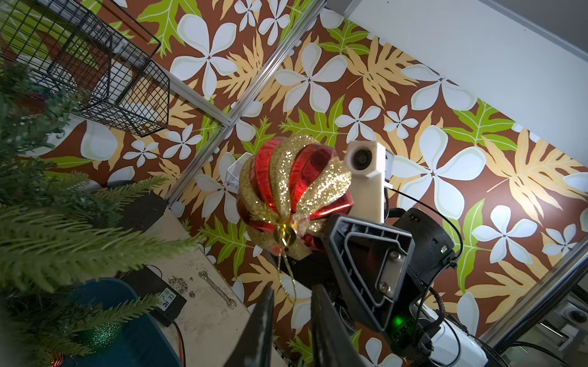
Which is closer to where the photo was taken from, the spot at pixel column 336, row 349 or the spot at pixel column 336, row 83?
The spot at pixel column 336, row 349
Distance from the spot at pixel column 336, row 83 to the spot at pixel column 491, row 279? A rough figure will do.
71 cm
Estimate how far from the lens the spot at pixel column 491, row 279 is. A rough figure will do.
56 cm
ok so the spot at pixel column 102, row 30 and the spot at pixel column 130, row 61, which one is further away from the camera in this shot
The spot at pixel column 130, row 61
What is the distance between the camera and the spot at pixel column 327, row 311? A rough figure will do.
8 cm
